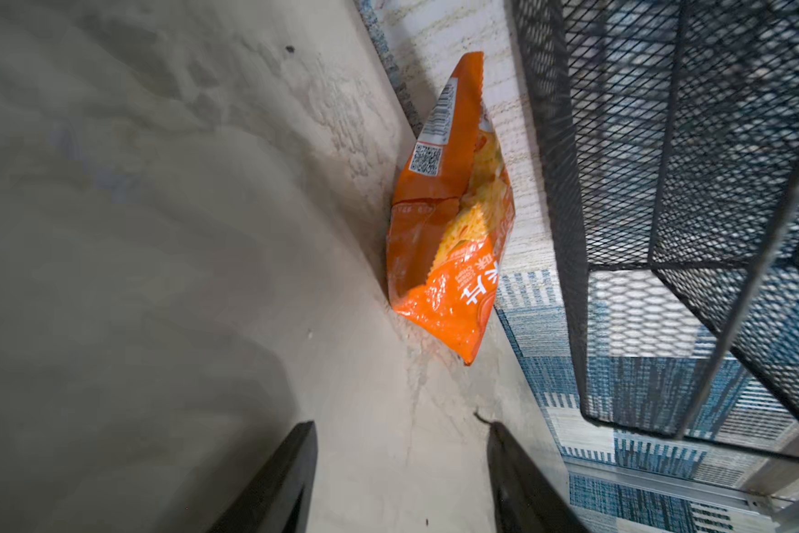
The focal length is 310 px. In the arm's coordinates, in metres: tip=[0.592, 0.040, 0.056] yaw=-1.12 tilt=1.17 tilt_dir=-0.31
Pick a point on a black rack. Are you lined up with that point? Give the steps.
Black rack: pixel (689, 142)
Spot straight below the gripper: (319, 428)
Gap right in the image ≈ 0.137 m
Gap up in the image ≈ 0.138 m
Image right, in the arm's axes = (cos(yaw), sin(yaw)) = (cos(-1.12), sin(-1.12)) = (0.436, -0.900)
Image up, in the arm's axes = (-sin(yaw), cos(yaw)) = (0.900, 0.436)
Move = gap right × image right + gap up × image up = 0.137 × (0.436, -0.900) + 0.138 × (0.900, 0.436) = (0.184, -0.063) m
Goal = tip + move = (0.592, 0.040) + (0.184, -0.063) = (0.776, -0.023) m
Distance to move = √(0.184² + (-0.063)²) = 0.194 m
Lined up (within 0.02 m)? 0.194 ≥ 0.02, so no
